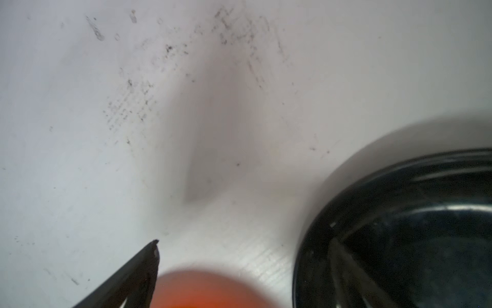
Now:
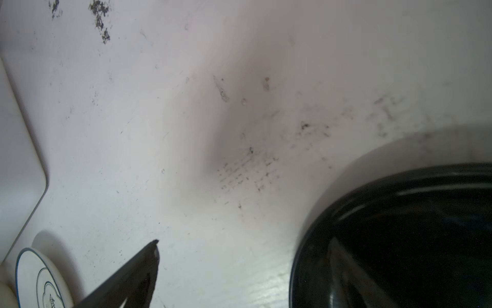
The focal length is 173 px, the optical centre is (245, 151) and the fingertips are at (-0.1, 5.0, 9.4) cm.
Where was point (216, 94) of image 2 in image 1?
[91, 34]
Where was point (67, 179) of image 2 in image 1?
out of view
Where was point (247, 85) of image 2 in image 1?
[117, 20]
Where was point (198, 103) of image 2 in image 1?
[76, 47]
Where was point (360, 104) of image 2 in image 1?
[205, 19]
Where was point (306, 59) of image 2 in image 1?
out of view
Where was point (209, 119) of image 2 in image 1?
[89, 61]
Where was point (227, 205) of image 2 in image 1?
[117, 144]
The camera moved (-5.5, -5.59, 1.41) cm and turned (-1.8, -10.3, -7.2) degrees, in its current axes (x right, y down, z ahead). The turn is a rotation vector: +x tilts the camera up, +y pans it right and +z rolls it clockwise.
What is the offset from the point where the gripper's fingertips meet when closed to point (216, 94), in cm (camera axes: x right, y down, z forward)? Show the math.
Match in image 1: (91, 34)
Lens distortion: small
Without the rotation = (91, 34) rotated by (1.8, 10.3, 7.2) degrees = (151, 26)
Disparity in y = 26 - 94 = -68 px
Pixels from centre = 26 - 151 = -125 px
Depth = (focal length · move down - pixels from centre · move ahead) / disparity = (173 · (-5.59) - (-125) · 1.41) / (-68) = (-967.07 - (-176.25)) / (-68) = -790.82 / (-68) = 11.6 cm
Right of the camera ≈ -1.9 cm
Down from the camera ≈ -3.6 cm
From the fingertips = (right, down, depth) - fingertips = (-1.9, -3.6, 11.6) - (-0.1, 5.0, 9.4) = (-1.8, -8.6, 2.2) cm
If I closed now, would that point be between the fingertips? no
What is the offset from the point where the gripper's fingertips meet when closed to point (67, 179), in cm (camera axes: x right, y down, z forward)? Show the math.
Match in image 1: out of view, so can't triangulate
Depth ≈ 22.1 cm
Right of the camera ≈ -22.9 cm
Down from the camera ≈ 3.3 cm
From the fingertips = (right, down, depth) - fingertips = (-22.9, 3.3, 22.1) - (-0.1, 5.0, 9.4) = (-22.8, -1.7, 12.7) cm
If I closed now, would that point be between the fingertips? no
